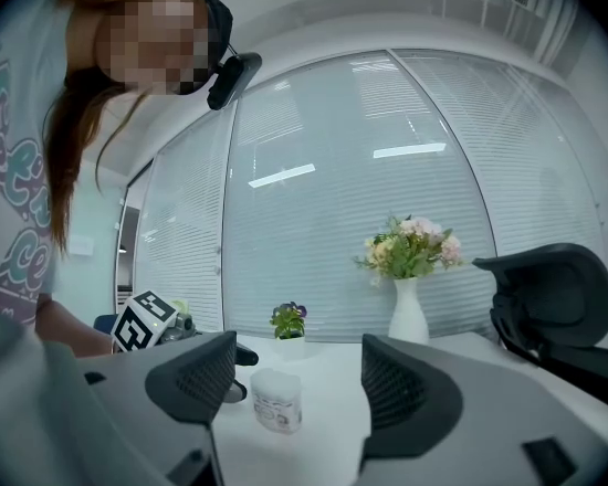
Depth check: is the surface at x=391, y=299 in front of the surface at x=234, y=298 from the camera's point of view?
yes
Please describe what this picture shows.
A wide-angle view past two open gripper jaws shows a white table with a small translucent container, a small potted plant and a vase of flowers, with a person wearing a head-mounted device on the left and glass panels with blinds behind.
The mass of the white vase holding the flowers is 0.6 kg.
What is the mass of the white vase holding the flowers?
The mass of the white vase is 0.6 kg.
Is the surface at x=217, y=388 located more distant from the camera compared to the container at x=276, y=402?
no
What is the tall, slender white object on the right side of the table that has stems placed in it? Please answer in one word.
Vase
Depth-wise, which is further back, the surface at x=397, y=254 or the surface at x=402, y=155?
surface at x=402, y=155
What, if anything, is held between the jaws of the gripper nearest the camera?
Nothing; the jaws are open.
